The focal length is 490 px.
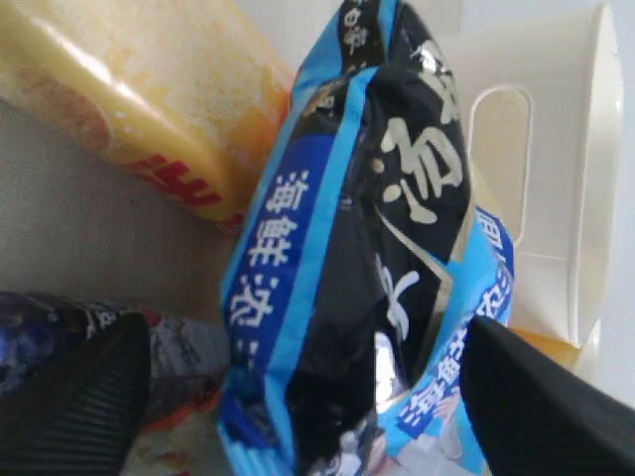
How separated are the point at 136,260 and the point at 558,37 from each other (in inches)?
8.37

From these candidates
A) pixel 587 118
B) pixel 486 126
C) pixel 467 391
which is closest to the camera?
pixel 467 391

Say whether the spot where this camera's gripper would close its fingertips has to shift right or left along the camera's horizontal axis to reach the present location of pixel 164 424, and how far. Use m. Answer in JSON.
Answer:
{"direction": "left", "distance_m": 0.038}

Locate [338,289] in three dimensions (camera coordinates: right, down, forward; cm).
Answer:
(0.5, 1.5, 10.1)

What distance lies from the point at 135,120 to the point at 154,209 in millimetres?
78

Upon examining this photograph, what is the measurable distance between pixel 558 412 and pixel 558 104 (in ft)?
0.58

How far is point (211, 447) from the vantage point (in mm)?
124

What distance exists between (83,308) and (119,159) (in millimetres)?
46

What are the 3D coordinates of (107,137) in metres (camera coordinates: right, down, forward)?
(-0.058, -0.022, 0.137)

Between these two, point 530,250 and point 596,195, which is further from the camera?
point 596,195

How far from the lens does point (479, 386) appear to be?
0.11 metres

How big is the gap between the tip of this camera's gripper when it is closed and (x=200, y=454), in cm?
3.8

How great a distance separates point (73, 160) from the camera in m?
0.17

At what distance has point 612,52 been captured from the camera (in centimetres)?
32.7

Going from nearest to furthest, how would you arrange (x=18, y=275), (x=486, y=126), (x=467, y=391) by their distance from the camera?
(x=467, y=391), (x=18, y=275), (x=486, y=126)

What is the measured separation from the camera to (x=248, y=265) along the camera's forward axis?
0.348 feet

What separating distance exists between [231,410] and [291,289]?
0.082ft

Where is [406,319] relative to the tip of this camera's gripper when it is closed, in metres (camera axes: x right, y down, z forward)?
(0.023, -0.006, 0.002)

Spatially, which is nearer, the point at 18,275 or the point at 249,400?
the point at 249,400

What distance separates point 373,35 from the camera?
13.9cm

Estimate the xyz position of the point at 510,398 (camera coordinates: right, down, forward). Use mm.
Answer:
(38, 35, 97)

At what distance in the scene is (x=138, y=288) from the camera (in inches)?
7.83

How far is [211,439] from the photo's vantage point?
4.98 inches

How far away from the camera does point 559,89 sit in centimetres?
22.1

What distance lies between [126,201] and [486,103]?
0.566 feet

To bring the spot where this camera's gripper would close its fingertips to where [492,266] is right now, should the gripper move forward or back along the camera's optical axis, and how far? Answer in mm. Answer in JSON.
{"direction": "forward", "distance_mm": 22}

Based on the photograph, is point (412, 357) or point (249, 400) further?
point (412, 357)
